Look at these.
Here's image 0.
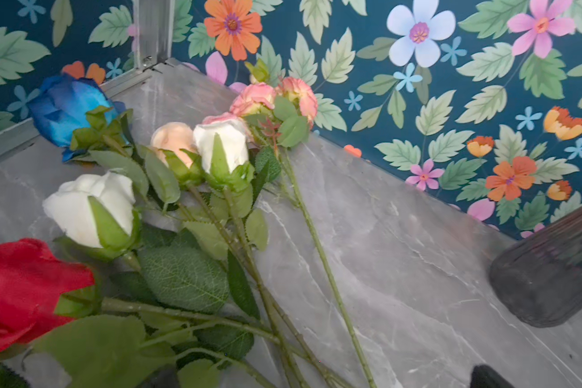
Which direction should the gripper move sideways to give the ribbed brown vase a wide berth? left
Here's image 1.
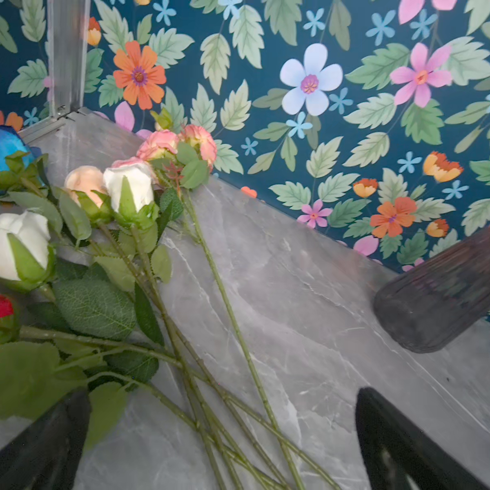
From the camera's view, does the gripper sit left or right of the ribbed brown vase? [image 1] left
